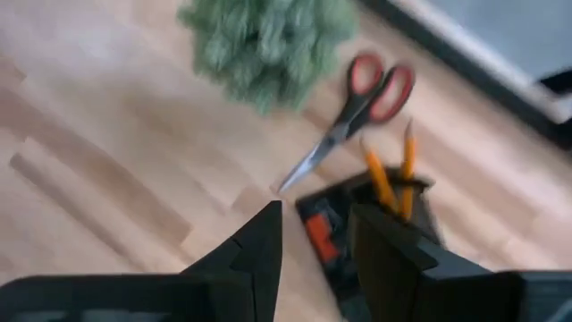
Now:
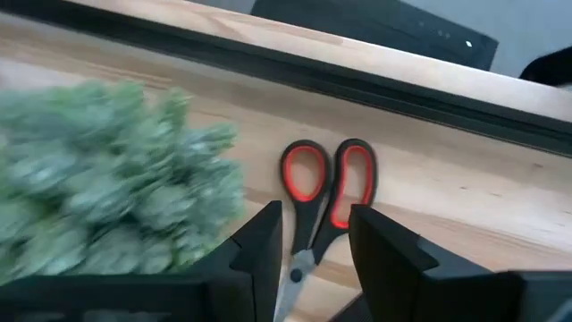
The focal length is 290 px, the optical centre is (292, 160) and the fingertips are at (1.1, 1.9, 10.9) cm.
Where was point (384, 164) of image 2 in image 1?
[416, 87]
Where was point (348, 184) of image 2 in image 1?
[388, 93]
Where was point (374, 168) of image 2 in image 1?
[410, 89]
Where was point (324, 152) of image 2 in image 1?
[382, 66]
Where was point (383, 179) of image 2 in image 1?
[412, 97]
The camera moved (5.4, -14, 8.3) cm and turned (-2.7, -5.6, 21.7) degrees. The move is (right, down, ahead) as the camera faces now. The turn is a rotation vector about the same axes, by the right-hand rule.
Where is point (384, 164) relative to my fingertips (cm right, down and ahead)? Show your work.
Match in image 1: (416, 87)
Lens distortion: small
Without the rotation = (416, 87) rotated by (2.7, 5.6, -21.7) degrees = (411, 20)
Shift in y = 20 - 164 = -144 px
Pixels from centre = 20 - 160 = -140 px
Depth = (focal length * move down - pixels from centre * move ahead) / shift = (290 * (-14) - (-140) * 8.3) / (-144) = (-4060 - (-1162)) / (-144) = -2898 / (-144) = 20.1 cm
Right of the camera = (x - centre x) * depth / focal length = (384 - 292) * 20.1 / 290 = 6.4 cm
Down from the camera = (y - centre y) * depth / focal length = (164 - 160) * 20.1 / 290 = 0.3 cm
Offset = (right, down, depth) - fingertips = (6.4, 0.3, 20.1) - (1.1, 1.9, 10.9) = (5.3, -1.6, 9.2) cm
Would closing now pinch that exact spot? no
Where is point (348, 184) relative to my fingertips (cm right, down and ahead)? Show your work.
Match in image 1: (388, 93)
Lens distortion: small
Without the rotation = (388, 93) rotated by (2.7, 5.6, -21.7) degrees = (385, 38)
Shift in y = 38 - 184 = -146 px
Pixels from centre = 38 - 160 = -122 px
Depth = (focal length * move down - pixels from centre * move ahead) / shift = (290 * (-14) - (-122) * 8.3) / (-146) = (-4060 - (-1012.6)) / (-146) = -3047.4 / (-146) = 20.9 cm
Right of the camera = (x - centre x) * depth / focal length = (348 - 292) * 20.9 / 290 = 4.0 cm
Down from the camera = (y - centre y) * depth / focal length = (184 - 160) * 20.9 / 290 = 1.7 cm
Offset = (right, down, depth) - fingertips = (4.0, 1.7, 20.9) - (1.1, 1.9, 10.9) = (2.9, -0.2, 10.0) cm
Would closing now pinch that exact spot? no
